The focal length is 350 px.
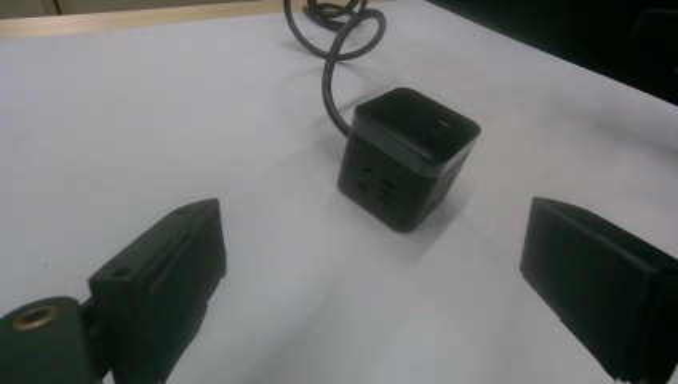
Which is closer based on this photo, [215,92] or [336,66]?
[215,92]

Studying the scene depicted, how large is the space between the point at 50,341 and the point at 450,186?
217 mm

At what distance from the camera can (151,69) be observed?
28.7cm

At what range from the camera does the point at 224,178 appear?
0.21m

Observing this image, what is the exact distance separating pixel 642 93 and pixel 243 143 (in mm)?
552

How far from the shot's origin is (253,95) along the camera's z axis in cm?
28.9

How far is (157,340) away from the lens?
0.06 meters

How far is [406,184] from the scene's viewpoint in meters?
0.19

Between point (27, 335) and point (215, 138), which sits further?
point (215, 138)

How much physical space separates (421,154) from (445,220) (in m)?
0.07

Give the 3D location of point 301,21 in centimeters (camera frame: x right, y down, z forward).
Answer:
(-4.7, -21.3, 43.1)

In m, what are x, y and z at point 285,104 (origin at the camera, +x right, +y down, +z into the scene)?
(-0.045, -0.073, 0.288)

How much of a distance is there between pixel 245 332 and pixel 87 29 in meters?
0.37

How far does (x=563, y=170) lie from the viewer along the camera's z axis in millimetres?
301

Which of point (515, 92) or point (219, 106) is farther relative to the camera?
point (515, 92)

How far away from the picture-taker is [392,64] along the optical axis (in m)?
0.39

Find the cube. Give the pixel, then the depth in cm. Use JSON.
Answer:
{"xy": [408, 156], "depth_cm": 17.7}

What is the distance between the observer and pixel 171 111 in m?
0.25
